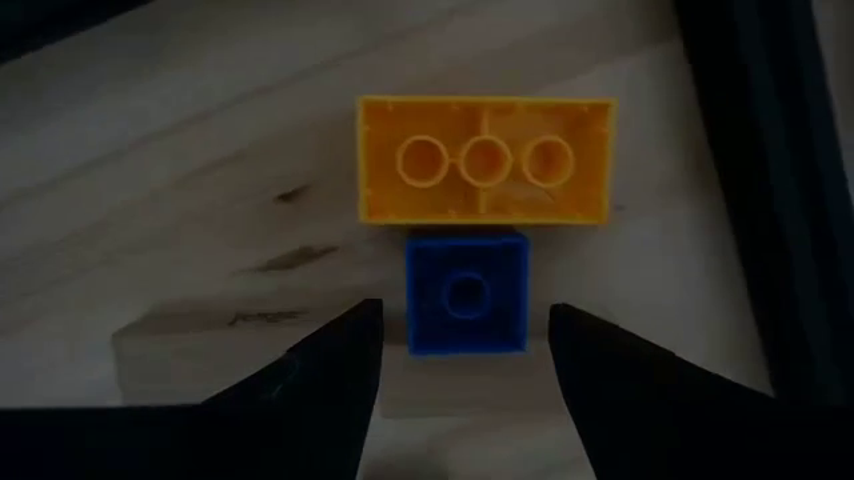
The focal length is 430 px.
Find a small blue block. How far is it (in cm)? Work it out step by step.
Pixel: (467, 271)
Edges: (407, 294), (527, 294)
Span in the image = 527 − 407 = 120 px
Physical span ≈ 3.3 cm
Depth = focal length × physical span / span in the image = 430 × 3.3 / 120 = 11.8 cm
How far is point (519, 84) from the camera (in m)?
0.128
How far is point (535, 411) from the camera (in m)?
0.149
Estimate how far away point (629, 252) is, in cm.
13.9
